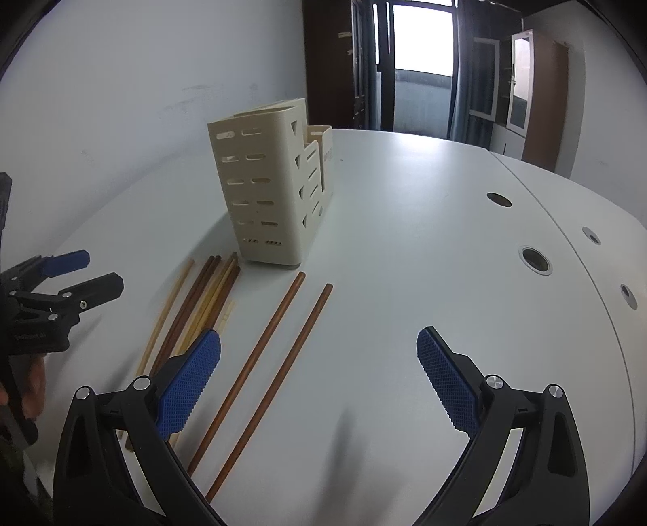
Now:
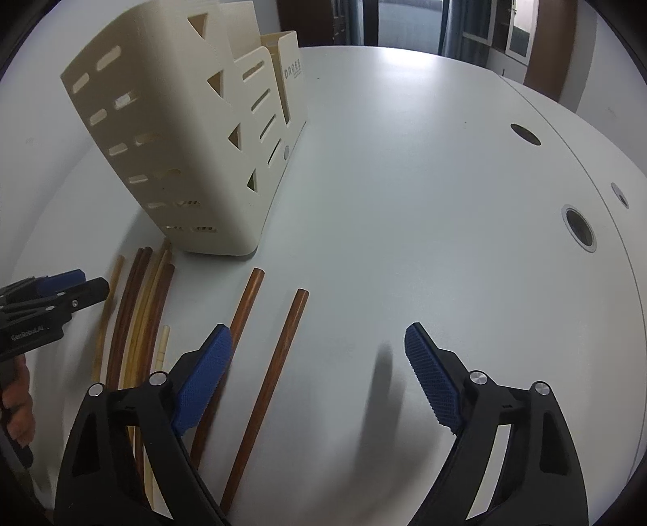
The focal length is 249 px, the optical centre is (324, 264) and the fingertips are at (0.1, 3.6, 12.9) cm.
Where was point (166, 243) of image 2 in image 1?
[234, 255]
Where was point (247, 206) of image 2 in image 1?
[301, 234]
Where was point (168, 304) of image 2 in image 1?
[232, 292]
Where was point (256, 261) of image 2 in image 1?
[300, 270]
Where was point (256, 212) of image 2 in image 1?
[304, 240]
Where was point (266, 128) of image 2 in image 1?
[313, 191]
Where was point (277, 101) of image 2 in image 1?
[319, 176]
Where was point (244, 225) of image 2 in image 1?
[299, 245]
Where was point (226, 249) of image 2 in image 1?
[282, 260]
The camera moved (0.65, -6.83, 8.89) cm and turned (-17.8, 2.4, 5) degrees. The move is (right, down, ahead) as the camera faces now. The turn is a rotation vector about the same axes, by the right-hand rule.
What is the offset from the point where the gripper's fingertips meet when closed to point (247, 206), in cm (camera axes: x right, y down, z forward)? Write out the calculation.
Same point in image 1: (301, 234)
Lens distortion: small
Without the rotation = (301, 234) rotated by (17.8, -2.4, -5) degrees = (281, 152)
Shift in y = 152 - 206 = -54 px
Pixels from centre = 152 - 264 = -112 px
Depth = (focal length * move down - pixels from centre * move ahead) / shift = (249 * (-6.83) - (-112) * 8.89) / (-54) = (-1700.67 - (-995.68)) / (-54) = -704.99 / (-54) = 13.1 cm
Right of the camera ~ -4.3 cm
Down from the camera ~ -3.2 cm
From the fingertips = (right, down, depth) - fingertips = (-4.3, -3.2, 13.1) - (0.1, 3.6, 12.9) = (-4.4, -6.8, 0.2) cm
Between the fingers? no
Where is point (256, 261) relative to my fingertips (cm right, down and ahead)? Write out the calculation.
Same point in image 1: (300, 270)
Lens distortion: small
Without the rotation = (300, 270) rotated by (17.8, -2.4, -5) degrees = (285, 193)
Shift in y = 193 - 261 = -68 px
Pixels from centre = 193 - 264 = -71 px
Depth = (focal length * move down - pixels from centre * move ahead) / shift = (249 * (-6.83) - (-71) * 8.89) / (-68) = (-1700.67 - (-631.19)) / (-68) = -1069.48 / (-68) = 15.7 cm
Right of the camera = (x - centre x) * depth / focal length = (256 - 324) * 15.7 / 249 = -4.3 cm
Down from the camera = (y - centre y) * depth / focal length = (261 - 264) * 15.7 / 249 = -0.2 cm
From the fingertips = (right, down, depth) - fingertips = (-4.3, -0.2, 15.7) - (0.1, 3.6, 12.9) = (-4.4, -3.8, 2.8) cm
Between the fingers? no
